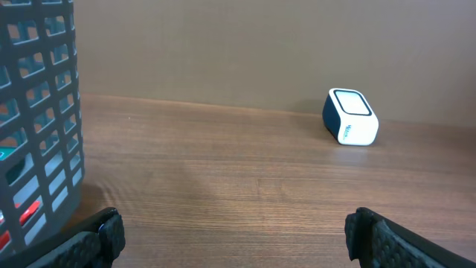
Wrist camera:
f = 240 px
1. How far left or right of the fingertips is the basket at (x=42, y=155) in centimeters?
16.9 left
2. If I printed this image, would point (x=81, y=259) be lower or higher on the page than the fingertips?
Lower
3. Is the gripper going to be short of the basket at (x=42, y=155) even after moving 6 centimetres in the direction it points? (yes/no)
Yes
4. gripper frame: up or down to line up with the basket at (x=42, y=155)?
down
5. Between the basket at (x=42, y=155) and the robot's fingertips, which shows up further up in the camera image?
The basket at (x=42, y=155)
